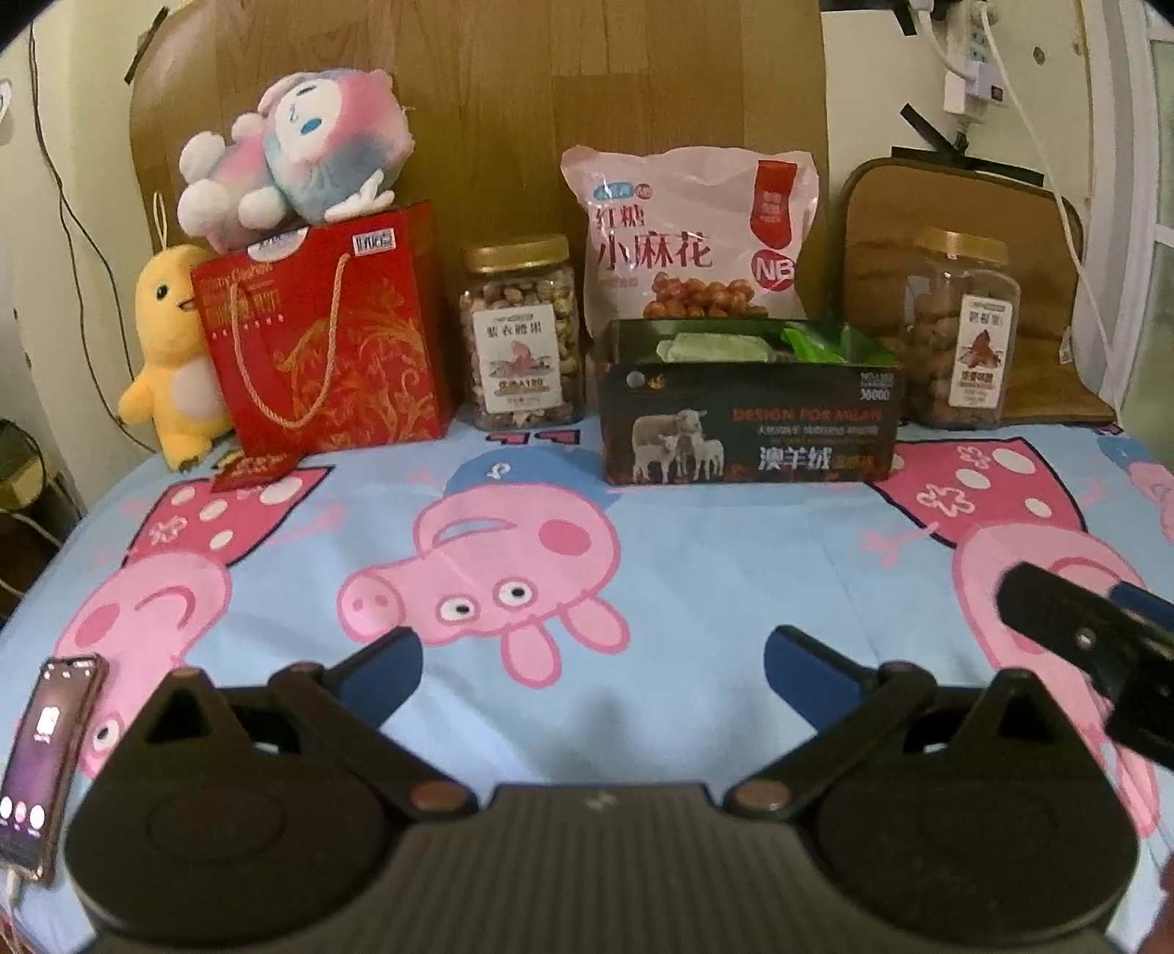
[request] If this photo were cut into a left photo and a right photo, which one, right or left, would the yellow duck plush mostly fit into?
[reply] left
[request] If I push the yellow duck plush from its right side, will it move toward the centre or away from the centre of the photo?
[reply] away from the centre
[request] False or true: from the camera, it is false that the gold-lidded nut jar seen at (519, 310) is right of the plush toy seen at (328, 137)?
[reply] false
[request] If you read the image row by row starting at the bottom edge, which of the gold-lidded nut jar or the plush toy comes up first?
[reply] the gold-lidded nut jar
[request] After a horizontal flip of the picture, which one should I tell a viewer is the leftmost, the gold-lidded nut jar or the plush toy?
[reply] the gold-lidded nut jar
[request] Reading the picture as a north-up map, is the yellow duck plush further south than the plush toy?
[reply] yes
